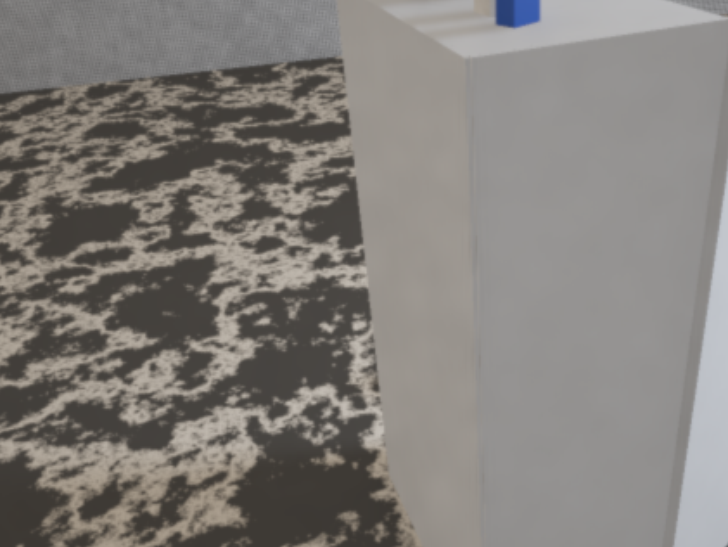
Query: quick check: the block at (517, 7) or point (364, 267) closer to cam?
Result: block at (517, 7)
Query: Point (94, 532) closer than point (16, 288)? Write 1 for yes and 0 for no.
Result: 1
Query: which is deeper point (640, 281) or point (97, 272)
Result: point (97, 272)
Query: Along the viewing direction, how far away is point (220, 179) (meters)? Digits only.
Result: 2.3
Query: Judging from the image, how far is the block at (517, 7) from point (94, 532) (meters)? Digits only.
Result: 0.9
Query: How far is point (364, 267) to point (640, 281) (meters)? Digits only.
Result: 1.1
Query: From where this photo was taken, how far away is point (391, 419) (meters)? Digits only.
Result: 1.1
